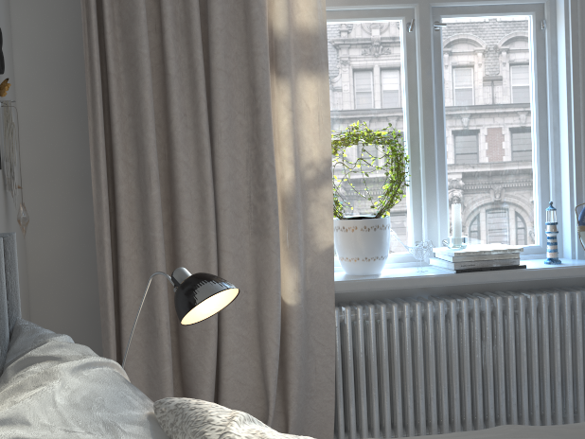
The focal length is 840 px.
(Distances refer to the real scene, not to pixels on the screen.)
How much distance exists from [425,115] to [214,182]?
0.93m

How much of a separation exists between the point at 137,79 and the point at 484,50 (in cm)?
141

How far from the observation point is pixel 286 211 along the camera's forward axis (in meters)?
2.86

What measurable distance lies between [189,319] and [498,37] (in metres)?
1.98

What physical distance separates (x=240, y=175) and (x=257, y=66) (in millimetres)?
370

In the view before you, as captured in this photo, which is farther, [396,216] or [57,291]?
[396,216]

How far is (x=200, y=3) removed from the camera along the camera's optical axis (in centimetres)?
287

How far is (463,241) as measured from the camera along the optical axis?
10.4 feet

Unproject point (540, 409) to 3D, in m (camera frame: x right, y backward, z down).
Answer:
(0.93, -3.23, 0.71)

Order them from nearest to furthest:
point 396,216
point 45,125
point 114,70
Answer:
point 114,70 → point 45,125 → point 396,216

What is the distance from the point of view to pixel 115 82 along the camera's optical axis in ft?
9.05

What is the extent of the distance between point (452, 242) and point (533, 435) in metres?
1.44

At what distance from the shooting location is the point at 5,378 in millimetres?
1493

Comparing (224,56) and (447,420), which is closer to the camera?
(224,56)

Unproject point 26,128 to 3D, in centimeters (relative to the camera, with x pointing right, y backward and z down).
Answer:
(-96, -296, -33)

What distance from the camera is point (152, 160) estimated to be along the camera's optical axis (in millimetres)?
2740

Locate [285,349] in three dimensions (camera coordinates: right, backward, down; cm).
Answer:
(-3, -290, 45)

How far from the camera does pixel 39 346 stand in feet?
5.25

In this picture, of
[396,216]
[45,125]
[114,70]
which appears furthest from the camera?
[396,216]

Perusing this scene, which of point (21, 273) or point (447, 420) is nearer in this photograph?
point (21, 273)

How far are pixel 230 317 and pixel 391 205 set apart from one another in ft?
2.60

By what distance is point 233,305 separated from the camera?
2.83 meters

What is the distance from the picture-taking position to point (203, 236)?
2818 millimetres
